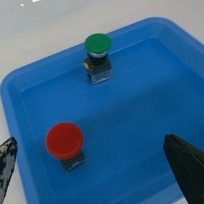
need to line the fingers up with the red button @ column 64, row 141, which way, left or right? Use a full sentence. To grasp the red button @ column 64, row 141, the jaws have to slide left.
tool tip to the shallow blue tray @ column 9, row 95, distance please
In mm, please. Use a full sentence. The separation between the fingertips and the shallow blue tray @ column 9, row 95 measures 213 mm.
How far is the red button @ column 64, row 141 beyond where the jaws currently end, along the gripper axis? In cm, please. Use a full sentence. Looking down the gripper's axis, the fingertips are behind the red button @ column 64, row 141 by 5.8 cm.
